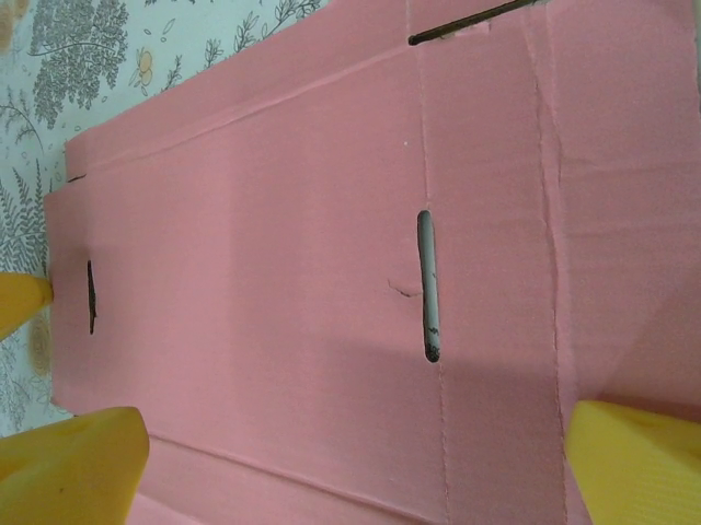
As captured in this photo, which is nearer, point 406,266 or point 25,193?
point 406,266

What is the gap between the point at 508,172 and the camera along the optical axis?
0.10m

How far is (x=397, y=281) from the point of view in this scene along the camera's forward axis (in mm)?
122

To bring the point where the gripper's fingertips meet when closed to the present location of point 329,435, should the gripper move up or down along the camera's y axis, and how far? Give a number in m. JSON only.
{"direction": "down", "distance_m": 0.020}

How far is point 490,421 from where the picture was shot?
107mm

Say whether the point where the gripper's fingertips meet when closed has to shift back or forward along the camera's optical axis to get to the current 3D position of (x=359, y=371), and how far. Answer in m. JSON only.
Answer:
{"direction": "forward", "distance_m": 0.036}

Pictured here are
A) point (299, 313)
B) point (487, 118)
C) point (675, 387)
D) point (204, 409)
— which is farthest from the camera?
point (204, 409)

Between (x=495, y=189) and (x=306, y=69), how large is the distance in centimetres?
7.7

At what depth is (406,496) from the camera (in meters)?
0.12

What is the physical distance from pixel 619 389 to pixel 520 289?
2.9 centimetres

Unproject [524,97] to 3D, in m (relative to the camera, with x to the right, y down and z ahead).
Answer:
(0.041, -0.040, 0.102)

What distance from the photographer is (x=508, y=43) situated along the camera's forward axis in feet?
0.34

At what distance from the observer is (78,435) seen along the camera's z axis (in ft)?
0.25

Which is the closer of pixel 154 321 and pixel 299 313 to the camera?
pixel 299 313

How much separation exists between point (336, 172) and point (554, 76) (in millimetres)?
65

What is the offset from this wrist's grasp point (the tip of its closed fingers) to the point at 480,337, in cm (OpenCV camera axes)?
(3.1, -1.6, 1.5)

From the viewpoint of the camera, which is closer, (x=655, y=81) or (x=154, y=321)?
(x=655, y=81)

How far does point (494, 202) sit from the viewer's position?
107 mm

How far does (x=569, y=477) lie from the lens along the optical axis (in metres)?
0.10

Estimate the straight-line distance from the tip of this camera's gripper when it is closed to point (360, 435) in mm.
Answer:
39

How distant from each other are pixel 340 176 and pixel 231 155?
0.05 metres

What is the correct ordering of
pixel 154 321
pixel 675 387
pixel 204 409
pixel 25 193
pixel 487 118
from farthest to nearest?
pixel 25 193 → pixel 154 321 → pixel 204 409 → pixel 487 118 → pixel 675 387

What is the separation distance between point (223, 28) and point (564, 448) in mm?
182

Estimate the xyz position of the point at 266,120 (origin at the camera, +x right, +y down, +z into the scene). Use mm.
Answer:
(-31, -50, 152)

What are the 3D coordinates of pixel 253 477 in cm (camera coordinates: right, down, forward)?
(-3.7, 7.9, 15.6)

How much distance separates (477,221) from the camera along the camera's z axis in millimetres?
109

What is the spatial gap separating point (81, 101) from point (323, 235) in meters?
0.20
